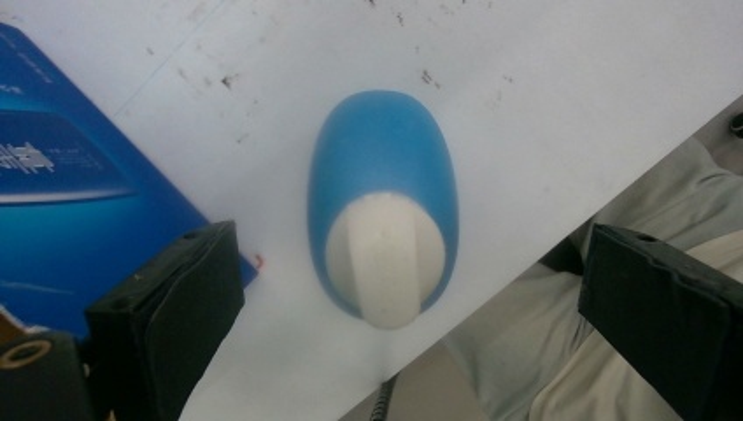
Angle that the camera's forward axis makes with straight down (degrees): 10°
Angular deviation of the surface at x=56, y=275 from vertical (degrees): 1°
